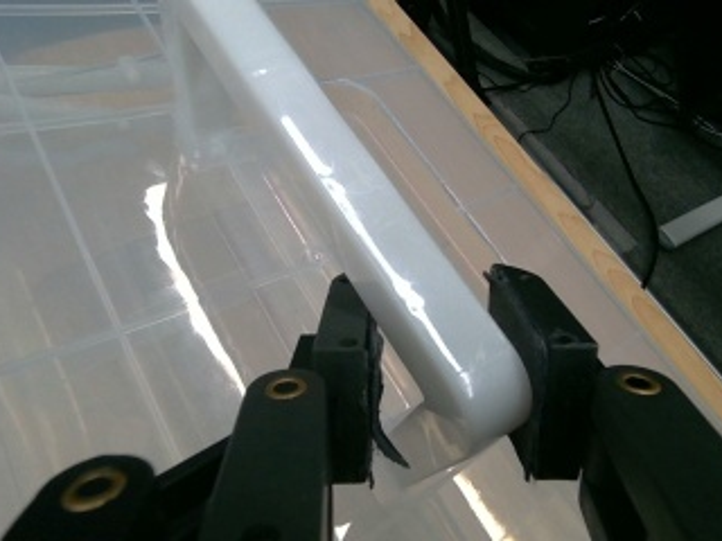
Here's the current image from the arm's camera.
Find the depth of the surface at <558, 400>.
Its depth is about 0.075m.

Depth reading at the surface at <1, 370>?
That's 0.287m.

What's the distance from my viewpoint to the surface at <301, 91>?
0.108m from the camera.

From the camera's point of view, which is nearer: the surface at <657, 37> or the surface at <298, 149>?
The nearer one is the surface at <298, 149>.

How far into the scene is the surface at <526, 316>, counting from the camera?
Looks like 0.084m.

